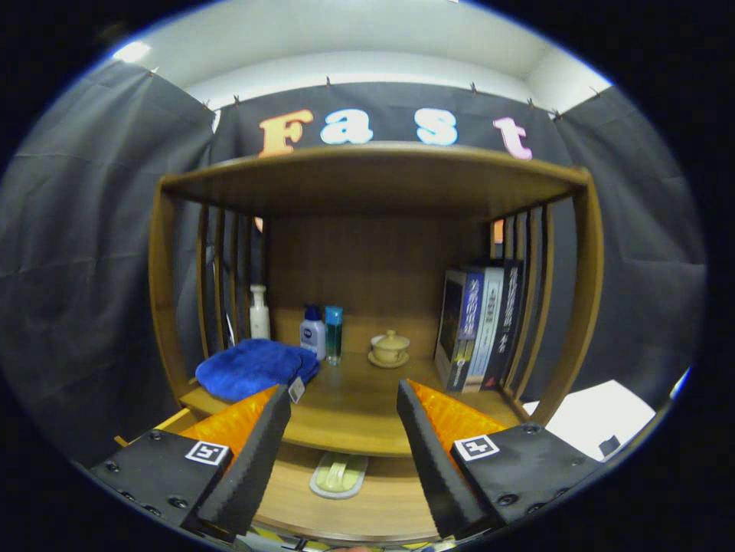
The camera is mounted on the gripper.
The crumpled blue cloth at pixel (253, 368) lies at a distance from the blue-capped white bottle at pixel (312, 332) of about 18.9 cm.
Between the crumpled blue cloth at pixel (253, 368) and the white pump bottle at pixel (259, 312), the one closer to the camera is the crumpled blue cloth.
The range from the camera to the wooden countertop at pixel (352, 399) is 37.9 cm.
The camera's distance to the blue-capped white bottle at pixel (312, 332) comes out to 53.1 cm.
